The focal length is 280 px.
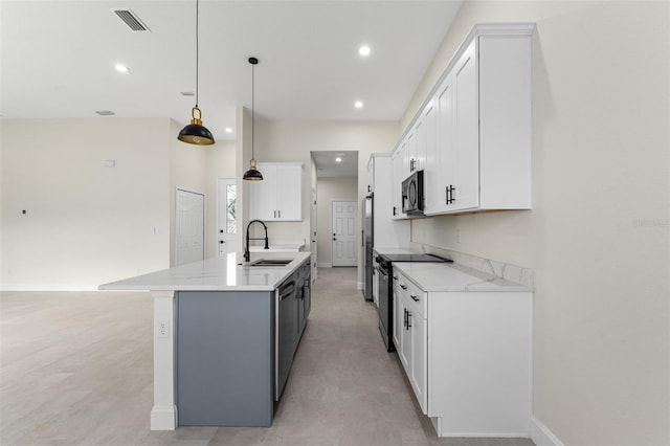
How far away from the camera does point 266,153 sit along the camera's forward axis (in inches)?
233

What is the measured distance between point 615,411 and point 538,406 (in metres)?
0.51

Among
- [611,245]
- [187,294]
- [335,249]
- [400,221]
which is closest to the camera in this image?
[611,245]

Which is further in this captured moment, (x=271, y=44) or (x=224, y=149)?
(x=224, y=149)

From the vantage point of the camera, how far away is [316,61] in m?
3.79

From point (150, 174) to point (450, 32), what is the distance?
230 inches

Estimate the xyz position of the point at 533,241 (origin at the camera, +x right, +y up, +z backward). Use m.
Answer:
(1.21, -0.11, -1.72)

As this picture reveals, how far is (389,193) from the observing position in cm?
468

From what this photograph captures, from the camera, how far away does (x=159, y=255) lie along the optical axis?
578cm

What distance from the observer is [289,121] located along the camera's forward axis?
19.5 ft

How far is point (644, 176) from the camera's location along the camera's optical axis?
3.59 ft

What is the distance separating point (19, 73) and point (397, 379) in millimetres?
6386

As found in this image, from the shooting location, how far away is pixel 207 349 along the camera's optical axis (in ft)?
5.92

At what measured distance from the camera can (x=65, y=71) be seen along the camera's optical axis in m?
4.05

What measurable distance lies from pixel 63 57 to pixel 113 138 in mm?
2387

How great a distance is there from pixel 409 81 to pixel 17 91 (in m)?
6.33

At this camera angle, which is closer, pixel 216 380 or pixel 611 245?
pixel 611 245

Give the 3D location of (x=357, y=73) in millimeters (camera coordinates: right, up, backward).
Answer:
(325, 2155, -4082)

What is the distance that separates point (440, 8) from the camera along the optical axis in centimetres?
287

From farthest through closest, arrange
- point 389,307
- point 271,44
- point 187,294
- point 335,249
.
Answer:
point 335,249, point 271,44, point 389,307, point 187,294

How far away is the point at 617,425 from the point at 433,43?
374 centimetres

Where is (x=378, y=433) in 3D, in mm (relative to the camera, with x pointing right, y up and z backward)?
(275, -1336, -1789)

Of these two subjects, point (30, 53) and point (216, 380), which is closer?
point (216, 380)
